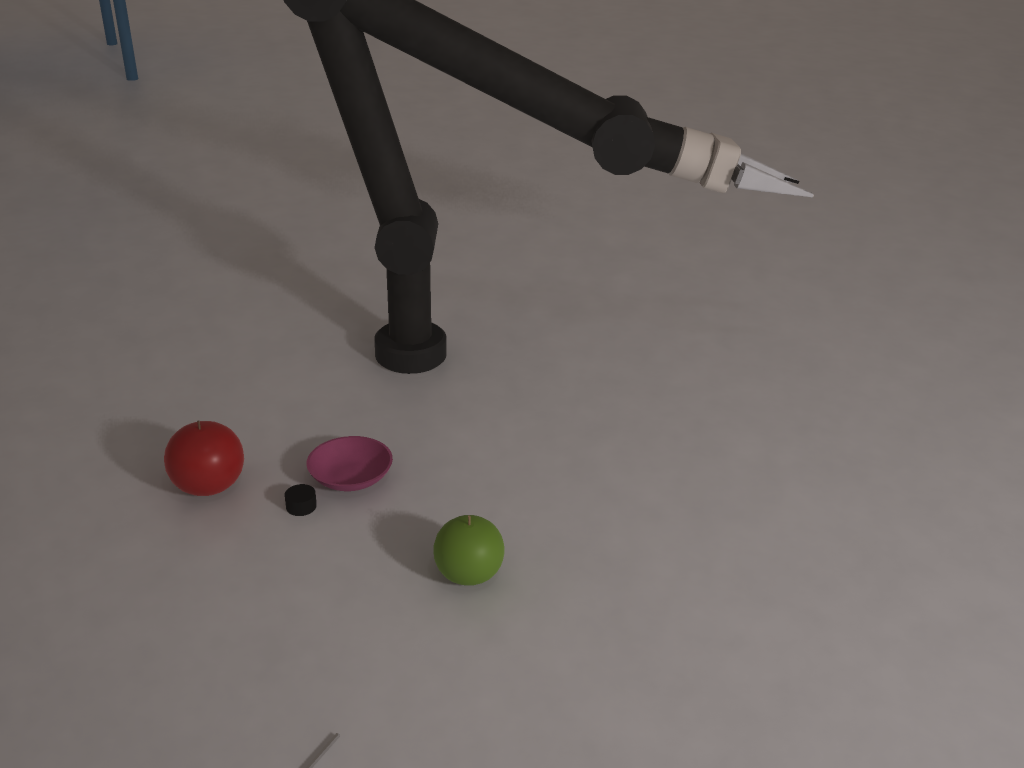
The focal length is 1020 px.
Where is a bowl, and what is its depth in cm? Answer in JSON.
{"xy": [349, 463], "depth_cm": 117.9}
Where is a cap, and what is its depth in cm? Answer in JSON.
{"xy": [300, 500], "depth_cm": 109.5}
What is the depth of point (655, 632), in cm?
96.8
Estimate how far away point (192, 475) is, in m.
1.082
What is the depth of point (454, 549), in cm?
98.0
